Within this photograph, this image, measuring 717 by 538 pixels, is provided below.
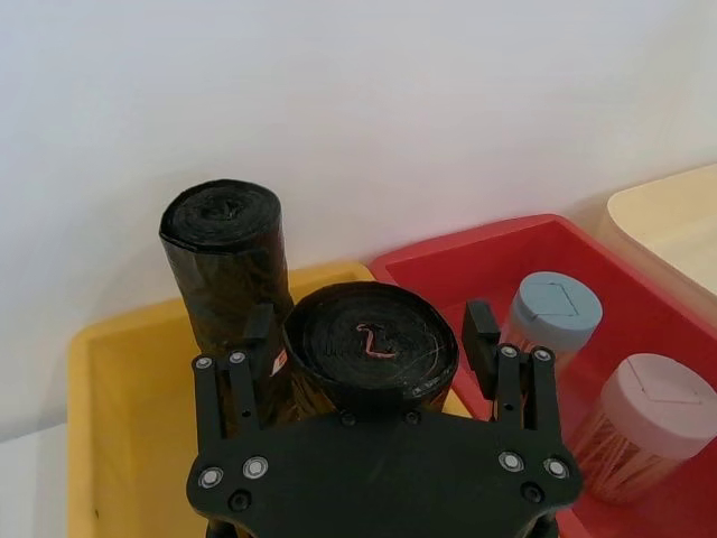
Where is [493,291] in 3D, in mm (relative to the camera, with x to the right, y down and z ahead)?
(124, 19, 403)

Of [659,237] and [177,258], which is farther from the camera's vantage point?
[659,237]

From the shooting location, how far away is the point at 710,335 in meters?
0.290

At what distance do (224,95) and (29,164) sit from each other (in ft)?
0.311

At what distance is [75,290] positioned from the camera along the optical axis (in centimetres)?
25.0

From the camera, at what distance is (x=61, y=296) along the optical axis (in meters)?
0.248

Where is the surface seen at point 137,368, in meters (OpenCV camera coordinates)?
(-0.143, 0.063, 0.285)

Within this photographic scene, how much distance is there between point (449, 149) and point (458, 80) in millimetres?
47

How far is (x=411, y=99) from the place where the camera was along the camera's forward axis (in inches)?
10.48

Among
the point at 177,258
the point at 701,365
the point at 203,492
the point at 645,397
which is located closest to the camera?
the point at 203,492

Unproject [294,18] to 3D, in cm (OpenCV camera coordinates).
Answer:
(-3.0, -12.1, 21.0)

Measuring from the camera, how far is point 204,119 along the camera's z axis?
8.76 inches

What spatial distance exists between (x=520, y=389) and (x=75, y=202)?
222 millimetres

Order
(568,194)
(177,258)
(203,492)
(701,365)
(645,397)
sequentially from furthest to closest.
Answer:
1. (568,194)
2. (701,365)
3. (645,397)
4. (177,258)
5. (203,492)

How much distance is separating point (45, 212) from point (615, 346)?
39.7 centimetres

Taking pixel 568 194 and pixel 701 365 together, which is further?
pixel 568 194

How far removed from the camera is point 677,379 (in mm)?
237

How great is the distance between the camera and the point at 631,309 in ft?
1.103

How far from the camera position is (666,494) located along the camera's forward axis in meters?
0.276

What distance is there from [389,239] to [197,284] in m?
0.184

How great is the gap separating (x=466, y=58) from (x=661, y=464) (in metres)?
0.251

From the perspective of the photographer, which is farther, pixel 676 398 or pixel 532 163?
pixel 532 163

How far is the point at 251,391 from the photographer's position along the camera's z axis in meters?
0.135
